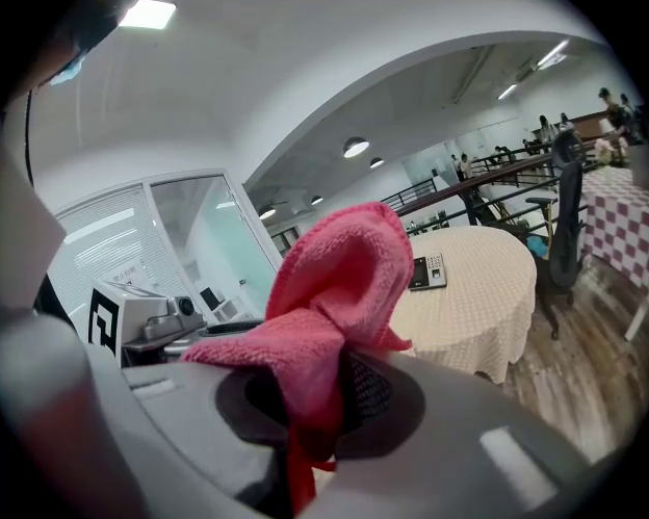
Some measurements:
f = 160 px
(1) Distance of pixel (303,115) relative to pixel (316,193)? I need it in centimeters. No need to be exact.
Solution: 610 cm
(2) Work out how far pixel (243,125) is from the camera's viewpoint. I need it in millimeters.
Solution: 1707 mm
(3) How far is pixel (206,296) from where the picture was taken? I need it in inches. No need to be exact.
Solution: 55 in
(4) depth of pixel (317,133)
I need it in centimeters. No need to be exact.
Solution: 402 cm
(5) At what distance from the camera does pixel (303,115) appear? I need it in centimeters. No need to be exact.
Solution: 133 cm
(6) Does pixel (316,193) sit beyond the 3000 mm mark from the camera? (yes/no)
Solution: yes
